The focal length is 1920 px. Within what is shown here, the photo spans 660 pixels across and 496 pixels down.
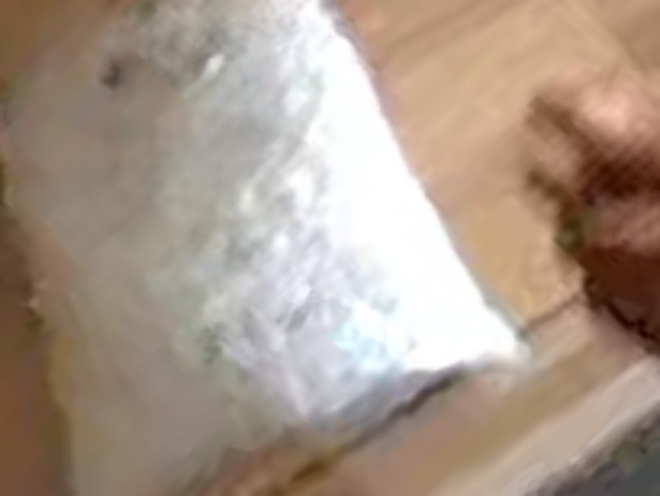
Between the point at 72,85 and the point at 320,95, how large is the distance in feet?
0.28

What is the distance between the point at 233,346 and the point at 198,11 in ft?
0.40

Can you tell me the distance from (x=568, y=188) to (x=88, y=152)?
0.660 feet

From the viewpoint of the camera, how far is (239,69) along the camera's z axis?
25.86 inches

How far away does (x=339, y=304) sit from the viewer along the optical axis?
66.7 cm

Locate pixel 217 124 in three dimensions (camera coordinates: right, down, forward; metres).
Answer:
(-0.038, -0.042, 0.652)

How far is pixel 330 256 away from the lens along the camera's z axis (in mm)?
666

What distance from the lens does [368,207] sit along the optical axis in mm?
674

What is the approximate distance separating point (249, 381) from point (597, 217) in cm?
18.0

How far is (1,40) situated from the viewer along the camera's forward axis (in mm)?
652

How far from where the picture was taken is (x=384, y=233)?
2.217 feet

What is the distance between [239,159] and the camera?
2.149 feet

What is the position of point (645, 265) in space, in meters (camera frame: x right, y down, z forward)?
(0.085, 0.004, 0.523)

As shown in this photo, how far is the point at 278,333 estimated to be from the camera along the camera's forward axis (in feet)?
2.16

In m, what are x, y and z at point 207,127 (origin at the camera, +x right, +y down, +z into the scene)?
(-0.042, -0.041, 0.651)

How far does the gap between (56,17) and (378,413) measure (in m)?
0.18

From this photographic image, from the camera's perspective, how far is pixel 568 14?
0.76 m
